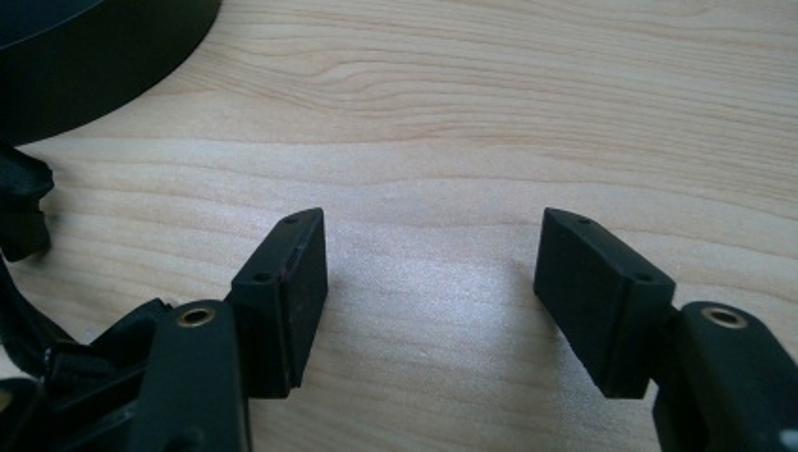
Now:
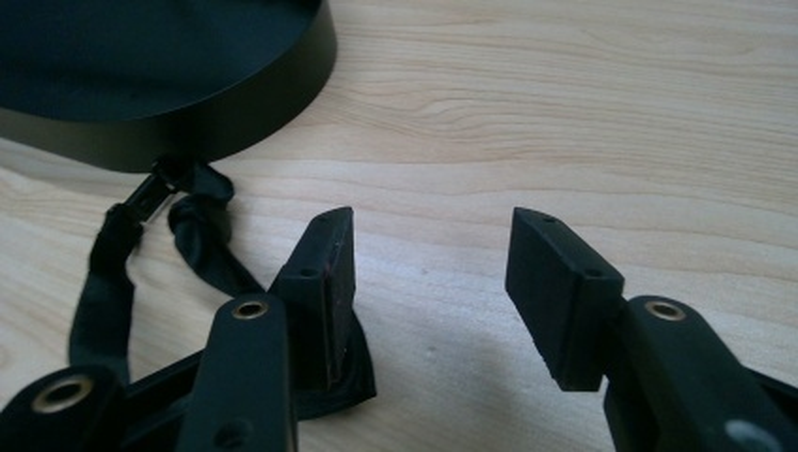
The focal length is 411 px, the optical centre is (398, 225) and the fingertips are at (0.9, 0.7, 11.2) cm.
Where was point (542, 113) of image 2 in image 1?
[469, 81]
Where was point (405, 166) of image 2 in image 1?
[295, 147]
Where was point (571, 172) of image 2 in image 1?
[500, 155]
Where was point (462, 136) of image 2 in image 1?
[369, 108]
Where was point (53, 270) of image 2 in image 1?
out of view
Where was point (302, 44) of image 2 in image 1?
out of view
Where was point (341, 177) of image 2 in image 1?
[211, 162]
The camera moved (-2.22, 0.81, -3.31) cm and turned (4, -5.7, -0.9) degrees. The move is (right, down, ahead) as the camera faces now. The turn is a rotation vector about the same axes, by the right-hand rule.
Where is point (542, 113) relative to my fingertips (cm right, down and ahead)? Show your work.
In image 1: (469, 81)
Lens distortion: small
Corrected for the turn = (469, 81) rotated by (-4, 5.7, 0.9) degrees = (512, 111)
Disparity in x = 512 − 542 = -30 px
Pixels from centre = 512 − 398 = 114 px
Depth = (focal length × move right − pixels from centre × move ahead) / disparity = (411 × (-2.22) − 114 × (-3.31)) / (-30) = (-912.42 − (-377.34)) / (-30) = -535.08 / (-30) = 17.8 cm
Right of the camera = (x − centre x) × depth / focal length = (542 − 398) × 17.8 / 411 = 6.2 cm
Down from the camera = (y − centre y) × depth / focal length = (113 − 225) × 17.8 / 411 = -4.9 cm
From the fingertips = (right, down, depth) − fingertips = (6.2, -4.9, 17.8) − (0.9, 0.7, 11.2) = (5.3, -5.6, 6.6) cm
Between the fingers? no
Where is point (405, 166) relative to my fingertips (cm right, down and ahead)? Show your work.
In image 1: (295, 147)
Lens distortion: small
Corrected for the turn = (295, 147) rotated by (-4, 5.7, 0.9) degrees = (339, 176)
Disparity in x = 339 − 405 = -66 px
Pixels from centre = 339 − 398 = -59 px
Depth = (focal length × move right − pixels from centre × move ahead) / disparity = (411 × (-2.22) − (-59) × (-3.31)) / (-66) = (-912.42 − 195.29) / (-66) = -1107.71 / (-66) = 16.8 cm
Right of the camera = (x − centre x) × depth / focal length = (405 − 398) × 16.8 / 411 = 0.3 cm
Down from the camera = (y − centre y) × depth / focal length = (166 − 225) × 16.8 / 411 = -2.4 cm
From the fingertips = (right, down, depth) − fingertips = (0.3, -2.4, 16.8) − (0.9, 0.7, 11.2) = (-0.6, -3.1, 5.6) cm
Between the fingers? no
